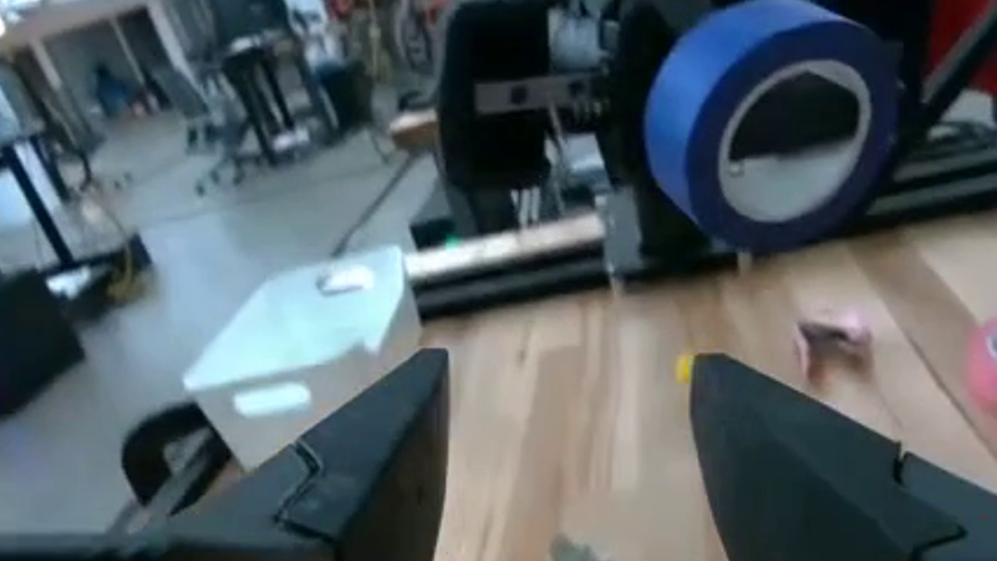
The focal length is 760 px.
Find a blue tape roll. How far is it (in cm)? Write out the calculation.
Position in the image: (774, 38)
Endpoints: (719, 237), (822, 9)
Size in the image = sqrt((822 - 719)**2 + (237 - 9)**2) = 250 px
Real size ~ 6.0 cm
Depth = focal length * real size / size in the image = 760 * 6.0 / 250 = 18.2 cm
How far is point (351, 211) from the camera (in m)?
4.400
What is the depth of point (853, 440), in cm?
7.7
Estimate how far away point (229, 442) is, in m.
0.559
